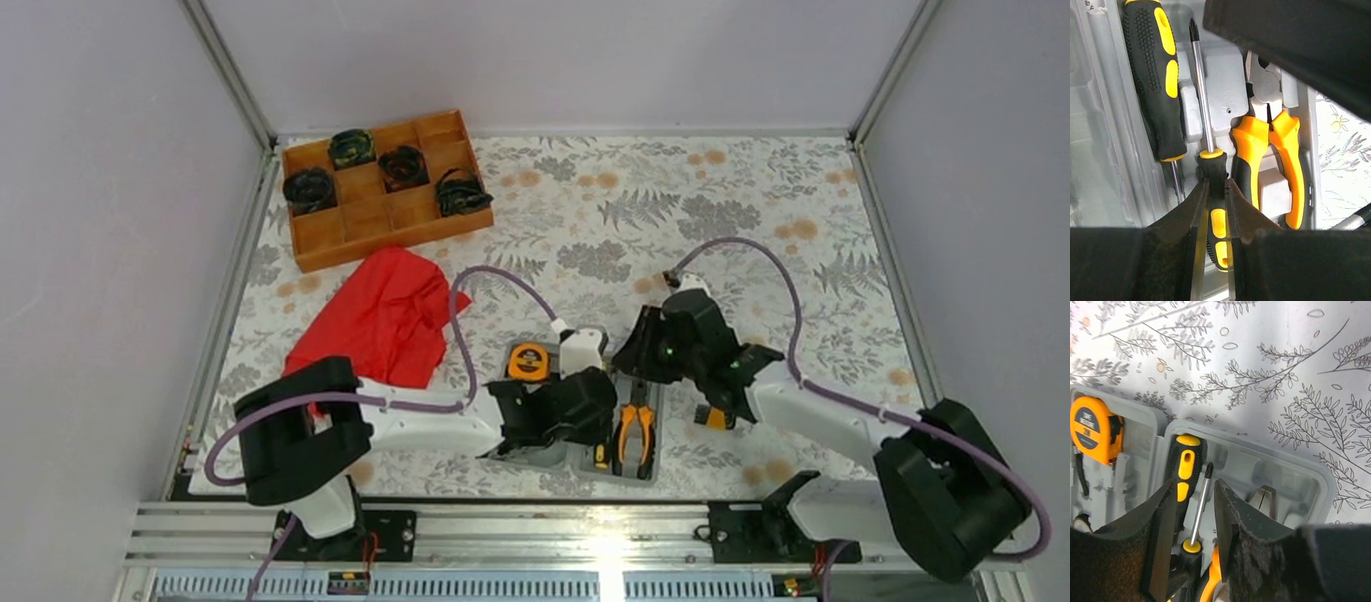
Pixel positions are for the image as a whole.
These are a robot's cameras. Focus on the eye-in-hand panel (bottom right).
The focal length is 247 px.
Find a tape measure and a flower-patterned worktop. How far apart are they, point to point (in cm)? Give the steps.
Tape measure: pixel (1091, 429), depth: about 22.7 cm
Flower-patterned worktop: pixel (1276, 376), depth: about 16.0 cm
Gap across the image: about 15.2 cm
Depth gap = 22.7 - 16.0 = 6.7 cm
Straight-line distance = sqrt(gap across the image^2 + depth gap^2) = sqrt(15.2^2 + 6.7^2) = 16.6 cm
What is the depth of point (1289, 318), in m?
0.15
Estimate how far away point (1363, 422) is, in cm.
14.0
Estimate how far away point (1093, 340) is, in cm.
24.3
